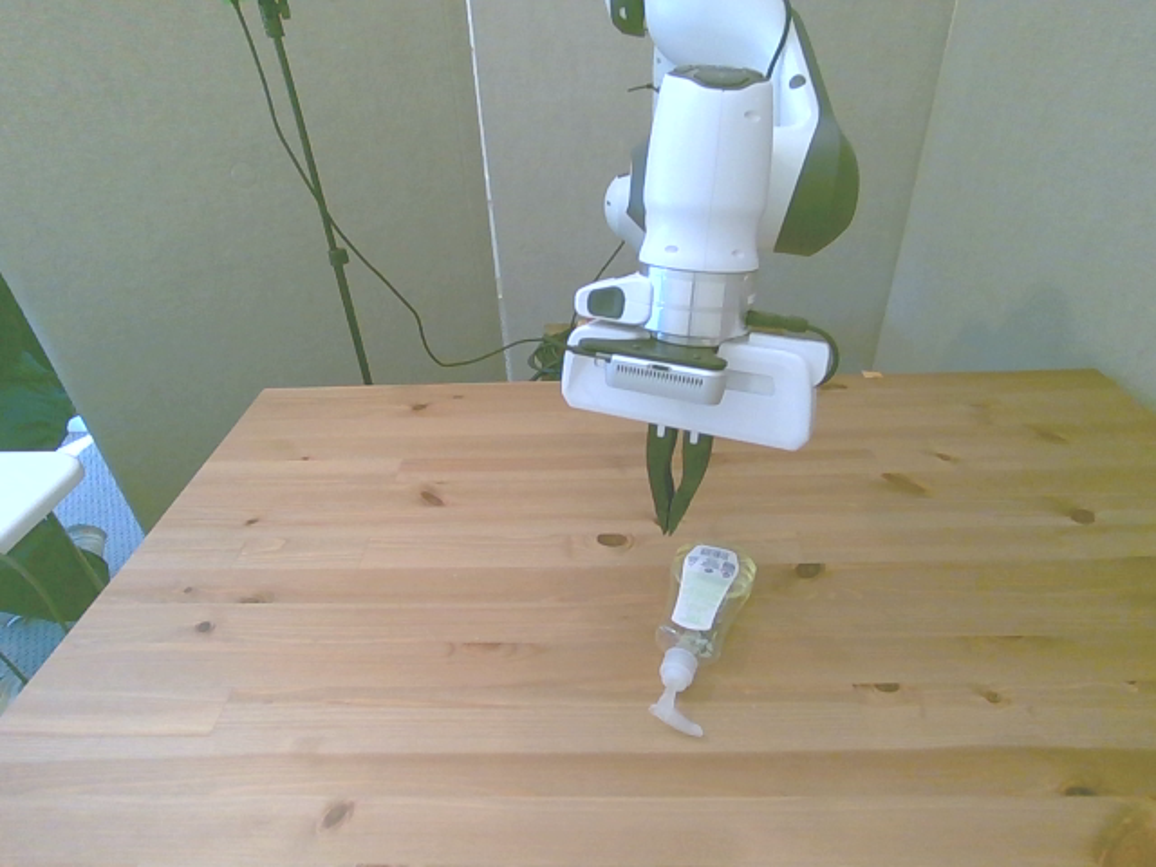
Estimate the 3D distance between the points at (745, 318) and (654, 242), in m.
0.085
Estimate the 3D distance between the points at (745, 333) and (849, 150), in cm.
17.1
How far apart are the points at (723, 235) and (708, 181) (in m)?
0.037
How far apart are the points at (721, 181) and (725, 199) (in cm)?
1.2
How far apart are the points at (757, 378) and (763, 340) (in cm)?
2.8
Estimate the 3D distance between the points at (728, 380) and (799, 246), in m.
0.135
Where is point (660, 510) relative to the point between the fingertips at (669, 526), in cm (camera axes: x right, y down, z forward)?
-0.9, -1.5, -1.4
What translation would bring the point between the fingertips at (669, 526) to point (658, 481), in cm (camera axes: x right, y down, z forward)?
-1.2, -4.0, -2.1
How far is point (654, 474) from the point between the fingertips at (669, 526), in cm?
5.3
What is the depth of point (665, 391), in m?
0.546
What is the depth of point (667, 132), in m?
0.468
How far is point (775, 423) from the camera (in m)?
0.518
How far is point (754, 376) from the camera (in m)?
0.517
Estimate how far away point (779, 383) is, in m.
0.508
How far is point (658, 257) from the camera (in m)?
0.496
